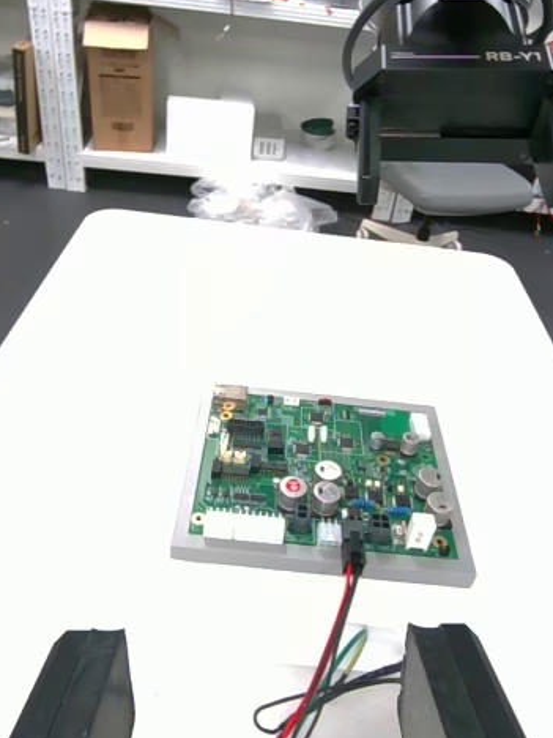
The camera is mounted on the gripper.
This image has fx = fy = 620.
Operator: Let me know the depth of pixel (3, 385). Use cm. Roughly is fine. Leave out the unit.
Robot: 69
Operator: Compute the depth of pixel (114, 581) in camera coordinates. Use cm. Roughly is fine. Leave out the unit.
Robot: 52
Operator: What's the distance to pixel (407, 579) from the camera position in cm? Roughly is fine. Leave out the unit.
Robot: 39
